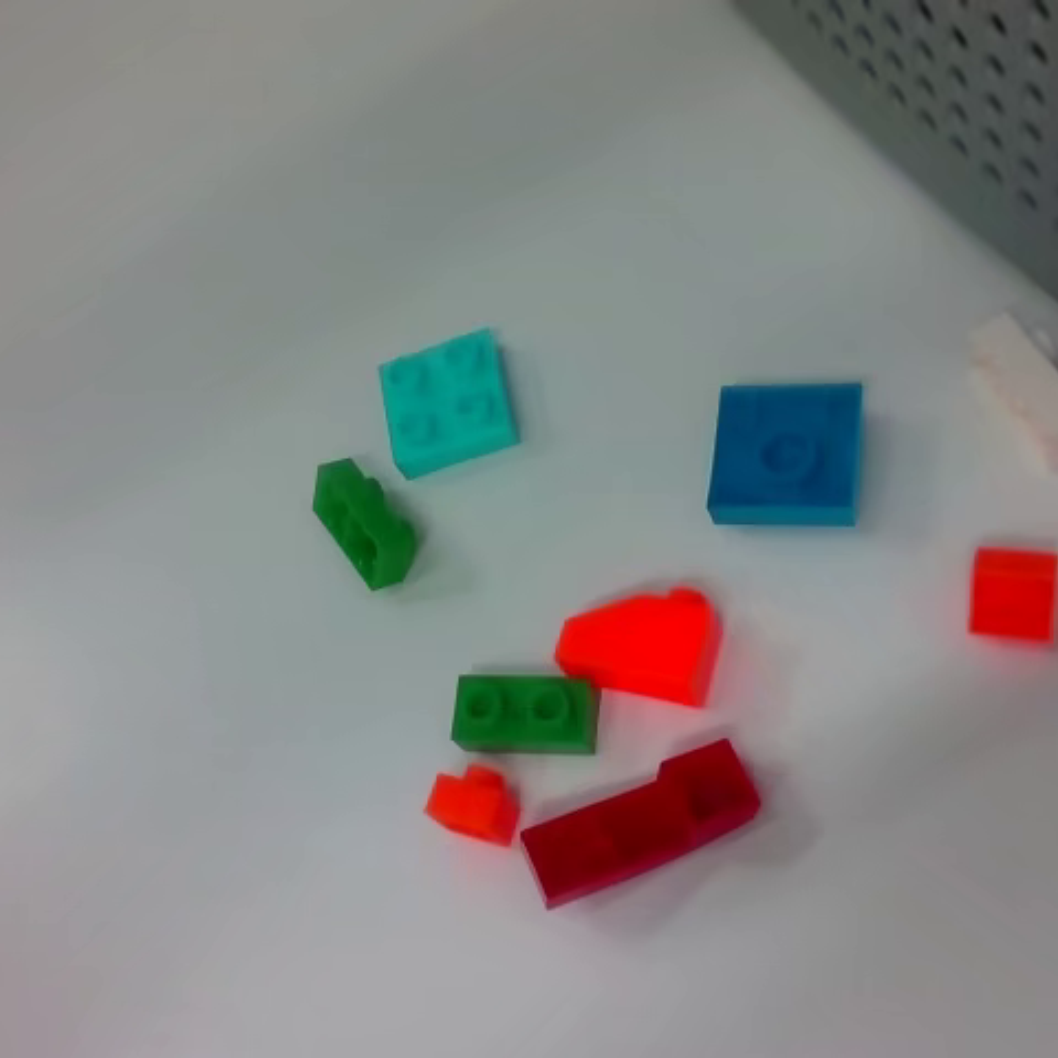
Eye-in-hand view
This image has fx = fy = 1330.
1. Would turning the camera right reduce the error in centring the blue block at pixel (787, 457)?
yes
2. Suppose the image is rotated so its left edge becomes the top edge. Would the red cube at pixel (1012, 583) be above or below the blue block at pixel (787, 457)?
below
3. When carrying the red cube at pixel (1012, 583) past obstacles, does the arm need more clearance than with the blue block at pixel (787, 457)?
no
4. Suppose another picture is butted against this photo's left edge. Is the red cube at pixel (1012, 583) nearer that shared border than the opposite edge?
no
